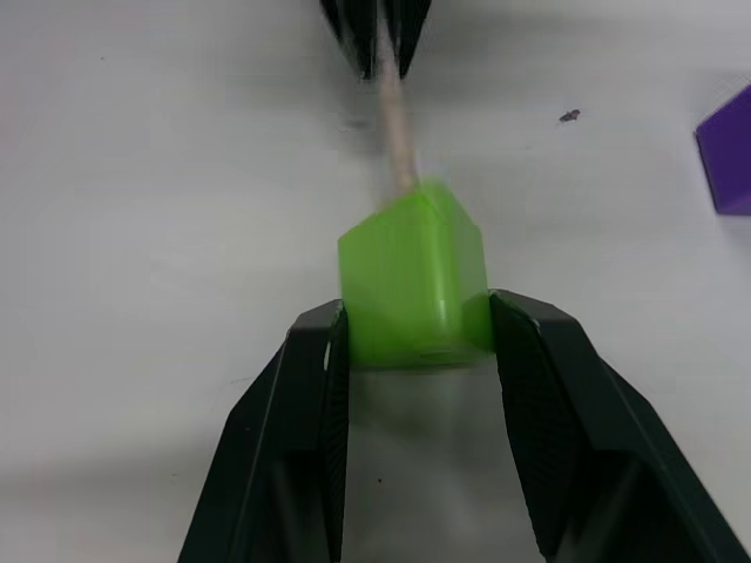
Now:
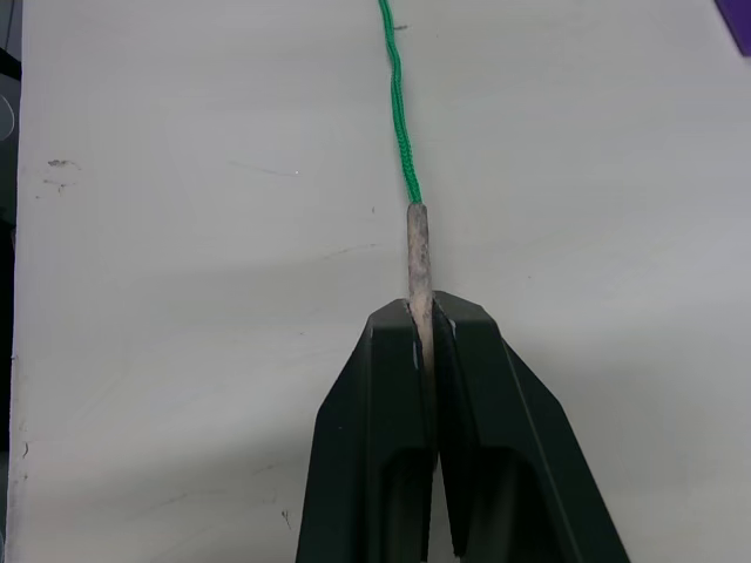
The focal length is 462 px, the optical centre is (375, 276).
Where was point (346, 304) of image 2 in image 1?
hidden
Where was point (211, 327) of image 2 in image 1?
[84, 449]
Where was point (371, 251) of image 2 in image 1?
hidden
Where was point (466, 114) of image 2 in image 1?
hidden
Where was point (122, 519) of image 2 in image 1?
out of view
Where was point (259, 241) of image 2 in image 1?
[163, 347]
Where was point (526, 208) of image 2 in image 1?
hidden
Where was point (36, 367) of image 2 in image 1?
out of view
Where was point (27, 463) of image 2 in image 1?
out of view
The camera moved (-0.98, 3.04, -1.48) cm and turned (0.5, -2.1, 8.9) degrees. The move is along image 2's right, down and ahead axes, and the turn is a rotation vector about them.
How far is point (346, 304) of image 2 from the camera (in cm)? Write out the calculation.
In image 1: hidden, so can't triangulate
Estimated depth ≈ 10.5 cm
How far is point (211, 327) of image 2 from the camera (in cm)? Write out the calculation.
In image 1: (84, 449)
Lens distortion: small
With the camera's turn undone = (84, 449) rotated by (-0.5, 2.1, -8.9) degrees = (136, 491)
Parallax in y = 491 - 327 = 164 px
Pixels from centre = 491 - 276 = 215 px
Depth = (focal length × move down - pixels from centre × move ahead) / parallax = (462 × 3.04 - 215 × (-1.48)) / 164 = (1404.48 - (-318.2)) / 164 = 1722.68 / 164 = 10.5 cm
